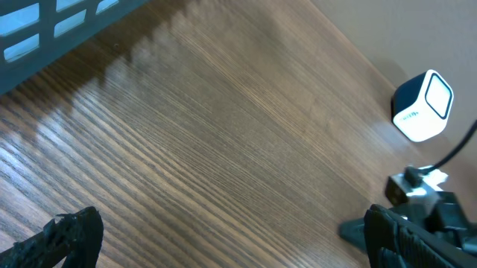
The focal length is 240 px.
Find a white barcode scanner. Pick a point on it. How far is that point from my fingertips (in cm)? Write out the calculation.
Where the fingertips would meet: at (236, 220), depth ≈ 9.5 cm
White barcode scanner: at (422, 97), depth ≈ 45.9 cm
Ahead = object depth - fingertip depth = 45.9 - 9.5 = 36.4 cm
Right of the fingertips ≈ 35.3 cm
Down from the fingertips ≈ -10.4 cm
Distance = √(ahead² + right² + down²) = √(36.4² + 35.3² + (-10.4)²) = 51.8 cm
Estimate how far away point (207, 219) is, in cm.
20.4
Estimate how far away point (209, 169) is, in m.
0.22
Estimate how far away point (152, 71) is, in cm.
23.5
